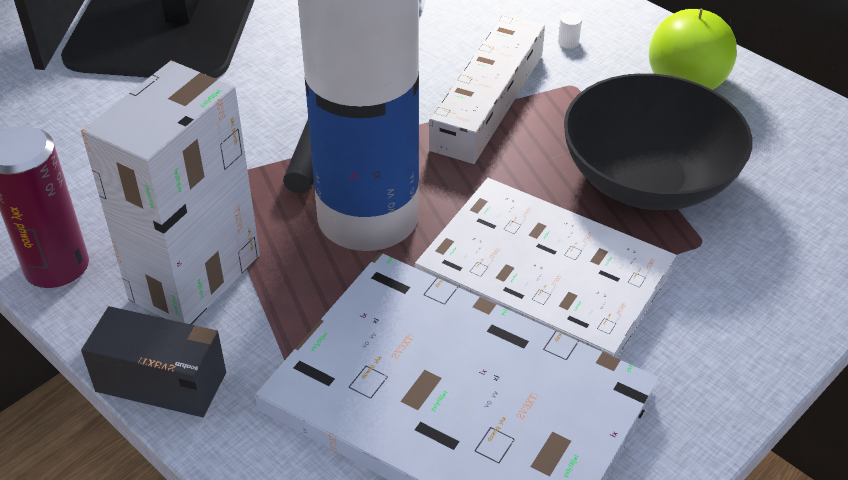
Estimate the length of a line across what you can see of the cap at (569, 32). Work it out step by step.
Physical span ≈ 3.5 cm
Edge pixels: (567, 47), (572, 12)
Span in pixels = √((572 - 567)² + (47 - 12)²) = 35 px
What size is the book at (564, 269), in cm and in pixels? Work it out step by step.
Physical span ≈ 17.9 cm
Edge pixels: (452, 219), (648, 307)
Span in pixels = √((648 - 452)² + (307 - 219)²) = 215 px
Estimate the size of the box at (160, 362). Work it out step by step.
Physical span ≈ 10.2 cm
Edge pixels: (85, 344), (223, 377)
Span in pixels = √((223 - 85)² + (377 - 344)²) = 142 px
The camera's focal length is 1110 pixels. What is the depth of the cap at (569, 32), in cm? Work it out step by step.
Depth = focal length × physical span / span in pixels = 1110 × 3.5 / 35 = 111.0 cm
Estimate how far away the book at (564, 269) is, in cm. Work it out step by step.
Depth = focal length × physical span / span in pixels = 1110 × 17.9 / 215 = 92.4 cm
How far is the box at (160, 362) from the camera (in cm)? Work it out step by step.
Depth = focal length × physical span / span in pixels = 1110 × 10.2 / 142 = 79.7 cm
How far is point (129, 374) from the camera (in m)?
0.803
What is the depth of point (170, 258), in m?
0.817
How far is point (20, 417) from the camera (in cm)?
163.8
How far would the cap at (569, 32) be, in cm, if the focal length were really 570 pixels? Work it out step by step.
Depth = focal length × physical span / span in pixels = 570 × 3.5 / 35 = 57.0 cm
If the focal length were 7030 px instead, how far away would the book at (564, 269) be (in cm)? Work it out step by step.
Depth = focal length × physical span / span in pixels = 7030 × 17.9 / 215 = 585.3 cm
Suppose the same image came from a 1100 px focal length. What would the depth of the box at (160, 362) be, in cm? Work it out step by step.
Depth = focal length × physical span / span in pixels = 1100 × 10.2 / 142 = 79.0 cm
